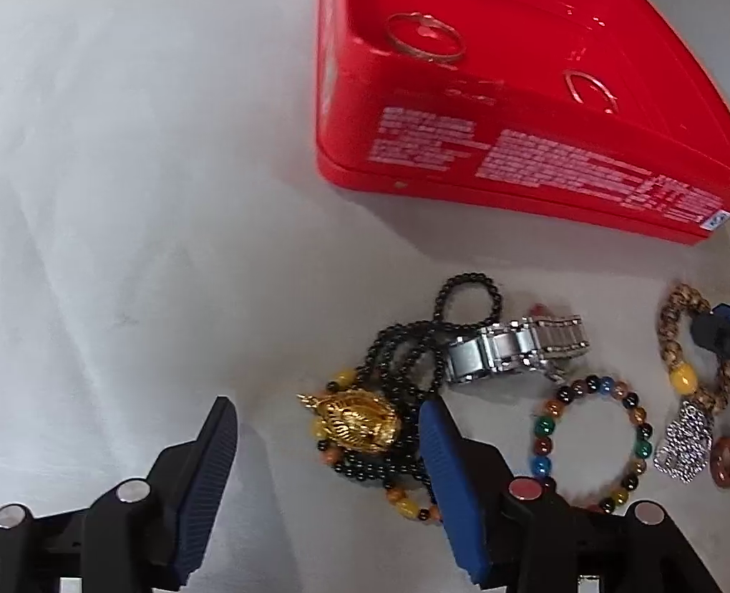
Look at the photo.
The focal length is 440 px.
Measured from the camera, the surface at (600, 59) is 28.7 centimeters away.
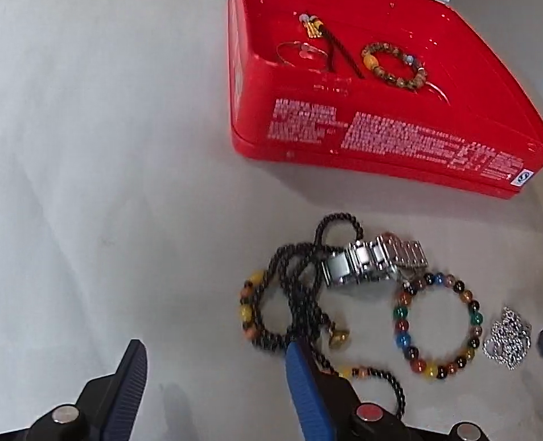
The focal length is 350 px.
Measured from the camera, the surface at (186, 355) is 13.8 centimeters away.
